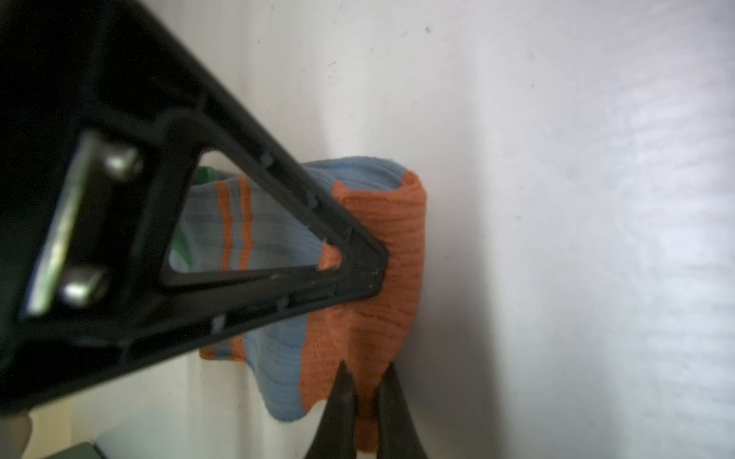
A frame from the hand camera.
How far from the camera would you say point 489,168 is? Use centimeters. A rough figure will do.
Point 489,168 sits about 8 cm away.

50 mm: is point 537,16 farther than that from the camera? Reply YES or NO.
YES

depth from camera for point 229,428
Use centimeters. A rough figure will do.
Approximately 16 cm.

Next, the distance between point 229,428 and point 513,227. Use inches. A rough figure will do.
Just about 7 in.

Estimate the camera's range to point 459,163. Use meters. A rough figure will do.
The camera is 0.08 m from point 459,163.

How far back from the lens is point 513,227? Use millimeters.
Estimated at 76 mm.

